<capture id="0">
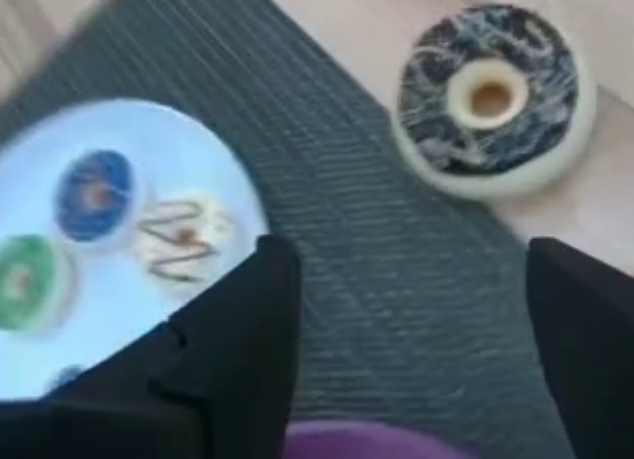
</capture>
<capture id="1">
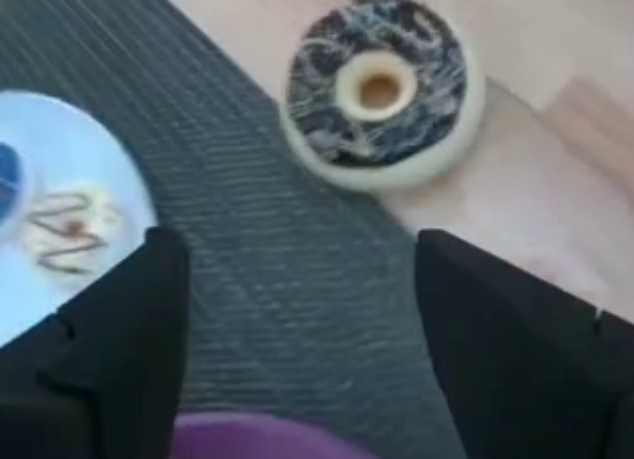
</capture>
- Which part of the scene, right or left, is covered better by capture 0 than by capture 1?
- Left.
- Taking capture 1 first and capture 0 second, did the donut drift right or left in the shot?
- Right.
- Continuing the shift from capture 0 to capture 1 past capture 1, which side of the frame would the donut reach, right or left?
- Left.
